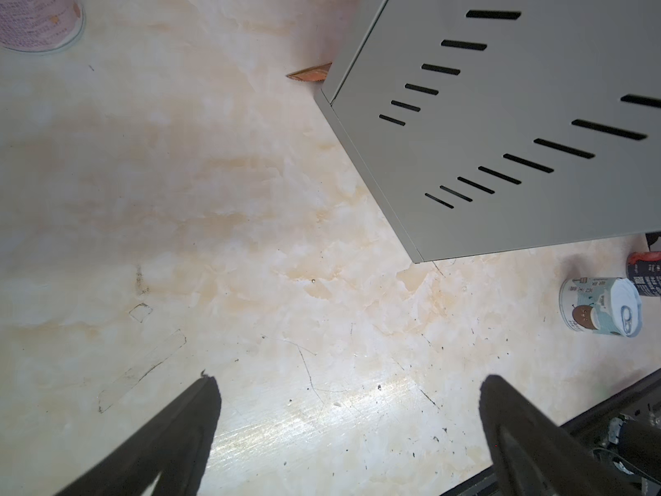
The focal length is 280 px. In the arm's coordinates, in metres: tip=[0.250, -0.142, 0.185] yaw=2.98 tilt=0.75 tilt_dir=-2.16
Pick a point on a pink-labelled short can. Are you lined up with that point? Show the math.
Pink-labelled short can: at (35, 26)
Going straight down, the gripper lands at: (276, 333)
Offset right in the image ≈ -0.186 m
Offset up in the image ≈ 0.214 m
Image right, in the arm's axes = (cos(yaw), sin(yaw)) = (cos(2.98), sin(2.98)) = (-0.987, 0.161)
Image up, in the arm's axes = (-sin(yaw), cos(yaw)) = (-0.161, -0.987)
Move = offset right × image right + offset up × image up = -0.186 × (-0.987, 0.161) + 0.214 × (-0.161, -0.987) = (0.149, -0.241) m
New position = tip + move = (0.250, -0.142) + (0.149, -0.241) = (0.399, -0.383) m
Distance to move = √(0.149² + (-0.241)²) = 0.283 m
Lined up (within 0.02 m)? 0.283 ≥ 0.02, so no
